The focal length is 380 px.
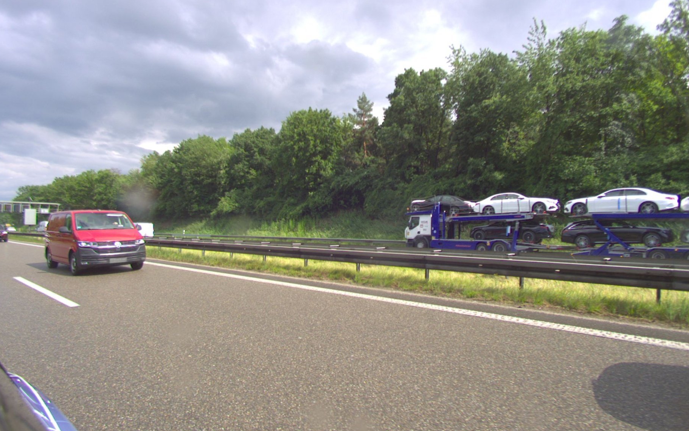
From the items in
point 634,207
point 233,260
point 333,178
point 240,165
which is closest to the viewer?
point 233,260

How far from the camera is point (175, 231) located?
69.3 meters

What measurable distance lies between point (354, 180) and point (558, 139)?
21881mm

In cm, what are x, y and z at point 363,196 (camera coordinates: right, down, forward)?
(247, -245, 4984)

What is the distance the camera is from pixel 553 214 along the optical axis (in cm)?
2120

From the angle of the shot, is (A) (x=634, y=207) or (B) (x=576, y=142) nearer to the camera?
(A) (x=634, y=207)

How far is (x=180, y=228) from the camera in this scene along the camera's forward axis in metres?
69.6

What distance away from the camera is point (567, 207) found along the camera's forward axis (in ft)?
69.1

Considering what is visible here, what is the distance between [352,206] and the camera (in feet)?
163

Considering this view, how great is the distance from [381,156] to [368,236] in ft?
82.4

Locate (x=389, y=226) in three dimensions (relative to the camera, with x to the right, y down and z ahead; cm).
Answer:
(461, 105, 3881)

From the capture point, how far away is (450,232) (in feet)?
83.1

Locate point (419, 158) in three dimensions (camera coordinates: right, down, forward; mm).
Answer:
(8765, -6404, 43912)

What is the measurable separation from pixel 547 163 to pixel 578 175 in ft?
8.40

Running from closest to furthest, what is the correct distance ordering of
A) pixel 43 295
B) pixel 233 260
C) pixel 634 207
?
pixel 43 295
pixel 233 260
pixel 634 207

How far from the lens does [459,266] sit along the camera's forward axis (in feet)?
24.7

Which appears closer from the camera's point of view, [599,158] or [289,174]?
[599,158]

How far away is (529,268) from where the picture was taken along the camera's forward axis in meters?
6.73

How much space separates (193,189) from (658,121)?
65378 millimetres

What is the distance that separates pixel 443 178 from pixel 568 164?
410 inches

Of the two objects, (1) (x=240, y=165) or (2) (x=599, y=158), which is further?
(1) (x=240, y=165)

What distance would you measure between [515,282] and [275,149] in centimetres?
5322

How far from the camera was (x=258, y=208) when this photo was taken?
54918 millimetres
